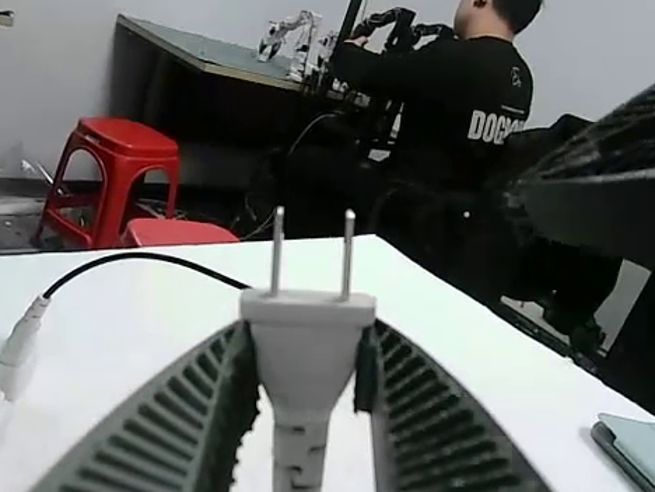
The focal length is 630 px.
In the real scene, the point at column 150, row 69 and the point at column 335, row 461 are separated by 193.9 centimeters, point to point.
The point at column 150, row 69 has a depth from the camera of 208.3 centimeters.
Comparing the point at column 424, row 202 with the point at column 74, row 304, the nearer to the camera is the point at column 74, row 304.
